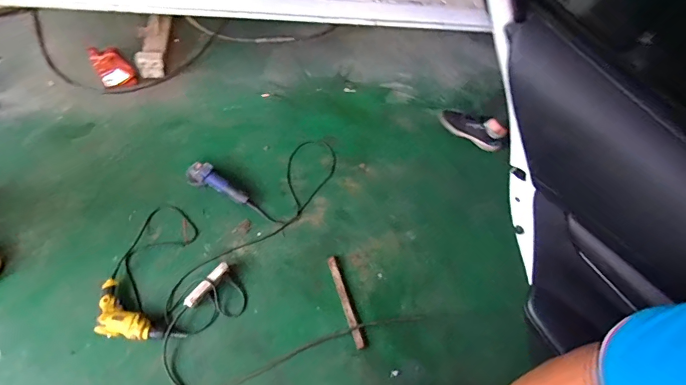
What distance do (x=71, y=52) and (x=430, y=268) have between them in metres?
2.101

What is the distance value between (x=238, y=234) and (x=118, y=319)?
46.8 centimetres

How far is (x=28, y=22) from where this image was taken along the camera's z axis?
7.294 ft

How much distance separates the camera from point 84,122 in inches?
78.39

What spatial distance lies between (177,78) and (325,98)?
0.902 meters

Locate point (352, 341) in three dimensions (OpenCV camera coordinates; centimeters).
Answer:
(3.0, 48.9, 130.4)

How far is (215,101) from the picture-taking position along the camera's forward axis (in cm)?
200.5

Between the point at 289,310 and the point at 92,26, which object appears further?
the point at 92,26

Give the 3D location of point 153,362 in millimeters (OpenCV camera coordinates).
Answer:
(-590, 531, 1242)

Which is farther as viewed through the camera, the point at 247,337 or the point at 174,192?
the point at 174,192

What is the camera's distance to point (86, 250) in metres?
1.447

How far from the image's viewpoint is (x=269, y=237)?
1502mm

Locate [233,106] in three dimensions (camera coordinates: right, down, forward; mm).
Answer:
(-545, -426, 1982)

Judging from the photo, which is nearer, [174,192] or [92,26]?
[174,192]

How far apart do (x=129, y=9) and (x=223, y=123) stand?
61.5cm

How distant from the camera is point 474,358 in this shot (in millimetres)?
1205

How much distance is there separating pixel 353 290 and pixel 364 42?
4.164ft

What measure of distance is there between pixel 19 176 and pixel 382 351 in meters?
1.553

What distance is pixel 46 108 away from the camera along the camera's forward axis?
195.5cm

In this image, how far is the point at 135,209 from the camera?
5.051 ft

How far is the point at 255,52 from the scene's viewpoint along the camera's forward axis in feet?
7.296

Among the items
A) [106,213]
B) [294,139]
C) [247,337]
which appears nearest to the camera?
[247,337]

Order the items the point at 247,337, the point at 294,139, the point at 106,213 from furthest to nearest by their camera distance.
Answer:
the point at 294,139
the point at 106,213
the point at 247,337
